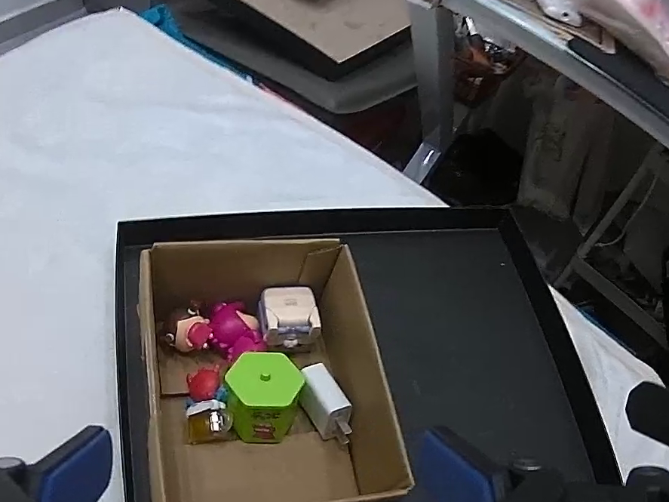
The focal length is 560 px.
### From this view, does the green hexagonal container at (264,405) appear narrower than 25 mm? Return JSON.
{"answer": false}

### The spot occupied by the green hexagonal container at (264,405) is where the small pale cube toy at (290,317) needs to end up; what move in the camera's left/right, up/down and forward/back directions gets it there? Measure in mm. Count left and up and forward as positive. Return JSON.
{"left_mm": 20, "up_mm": -59, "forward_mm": -50}

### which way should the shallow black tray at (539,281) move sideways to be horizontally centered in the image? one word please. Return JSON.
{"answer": "left"}

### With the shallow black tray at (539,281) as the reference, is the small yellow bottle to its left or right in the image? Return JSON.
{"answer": "left"}

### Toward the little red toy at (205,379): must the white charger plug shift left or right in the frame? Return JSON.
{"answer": "left"}

